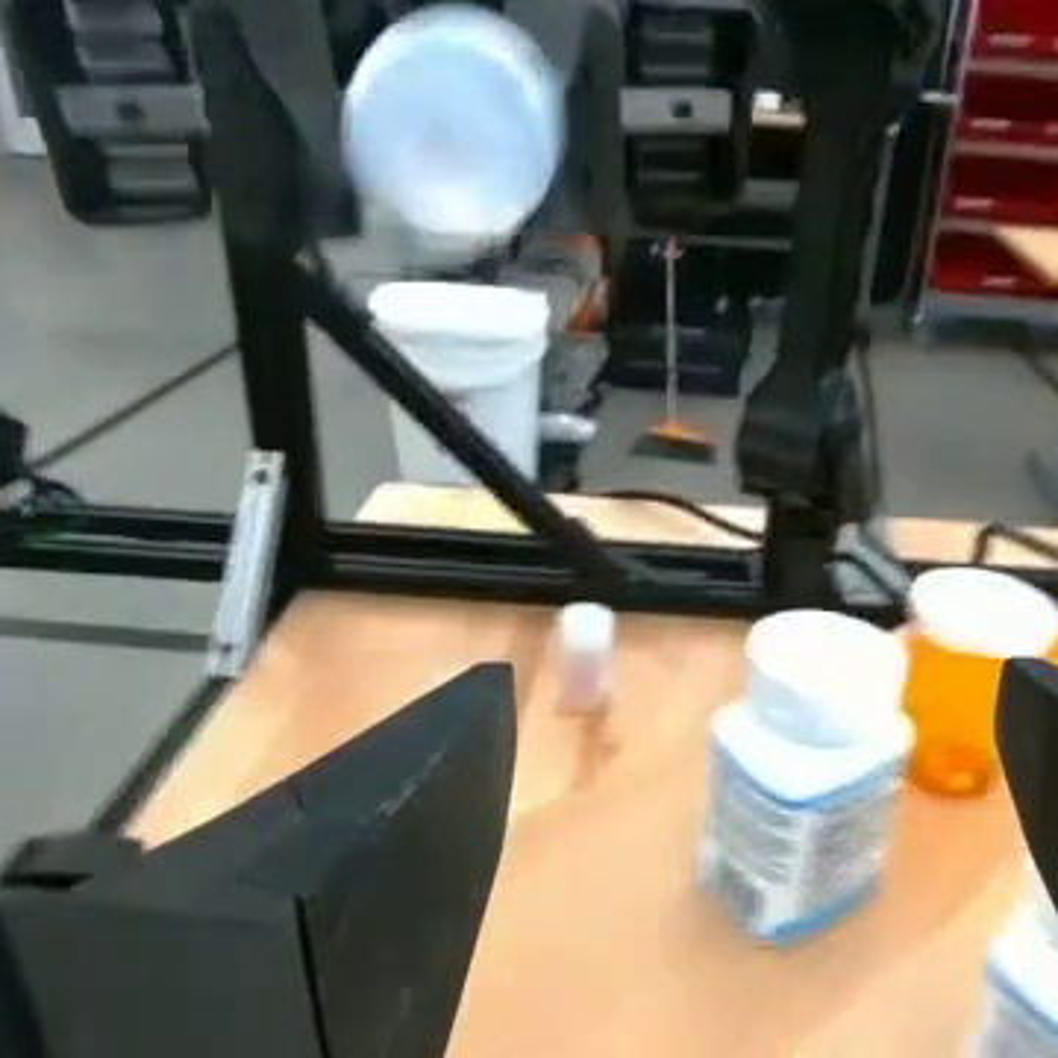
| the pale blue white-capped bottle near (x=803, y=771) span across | 5.0 cm |
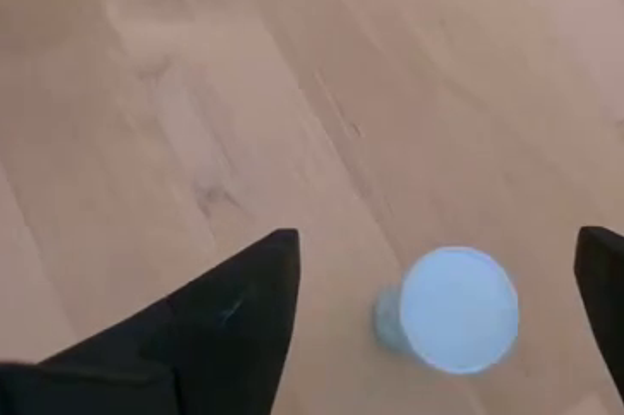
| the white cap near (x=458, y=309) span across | 2.4 cm |
